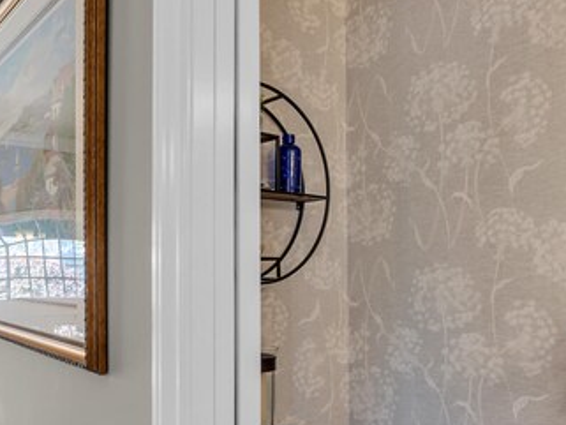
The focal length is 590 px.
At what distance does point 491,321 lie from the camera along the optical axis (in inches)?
67.0

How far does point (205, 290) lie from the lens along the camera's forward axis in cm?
83

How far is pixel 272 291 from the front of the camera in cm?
192

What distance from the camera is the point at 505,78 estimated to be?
1.74 metres

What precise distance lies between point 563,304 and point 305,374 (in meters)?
0.83

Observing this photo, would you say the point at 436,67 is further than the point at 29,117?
Yes

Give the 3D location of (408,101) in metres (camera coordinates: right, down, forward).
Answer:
(0.40, -0.35, 1.97)

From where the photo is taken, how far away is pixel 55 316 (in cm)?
116

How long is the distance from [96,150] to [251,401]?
491 mm

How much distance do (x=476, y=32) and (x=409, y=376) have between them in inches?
41.9

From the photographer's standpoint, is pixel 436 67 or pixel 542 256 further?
pixel 436 67

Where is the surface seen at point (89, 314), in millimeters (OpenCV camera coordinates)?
(-330, 175, 991)

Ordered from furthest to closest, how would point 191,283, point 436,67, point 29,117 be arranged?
1. point 436,67
2. point 29,117
3. point 191,283

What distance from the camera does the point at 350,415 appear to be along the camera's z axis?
6.74ft

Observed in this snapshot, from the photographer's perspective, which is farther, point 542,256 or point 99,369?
point 542,256

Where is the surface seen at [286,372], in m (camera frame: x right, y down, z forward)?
(0.01, 0.53, 1.91)

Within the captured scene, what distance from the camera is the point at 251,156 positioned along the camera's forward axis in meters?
0.91

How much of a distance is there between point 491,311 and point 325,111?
0.89m

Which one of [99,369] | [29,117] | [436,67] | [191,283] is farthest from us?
[436,67]

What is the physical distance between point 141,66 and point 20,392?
2.83 ft

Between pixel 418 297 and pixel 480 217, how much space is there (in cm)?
32

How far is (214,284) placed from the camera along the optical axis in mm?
843

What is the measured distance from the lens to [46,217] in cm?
123
